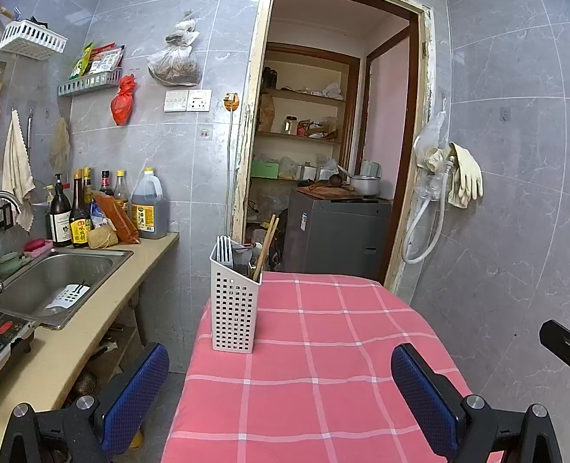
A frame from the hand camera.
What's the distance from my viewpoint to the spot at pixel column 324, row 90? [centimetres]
~213.6 cm
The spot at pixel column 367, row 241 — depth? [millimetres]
~1504 mm
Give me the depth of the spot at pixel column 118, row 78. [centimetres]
~75.1 cm
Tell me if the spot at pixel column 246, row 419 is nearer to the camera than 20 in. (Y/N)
Y
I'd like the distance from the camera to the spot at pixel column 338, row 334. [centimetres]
~49.8 cm
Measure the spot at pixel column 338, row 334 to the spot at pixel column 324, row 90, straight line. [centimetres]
~220.9 cm
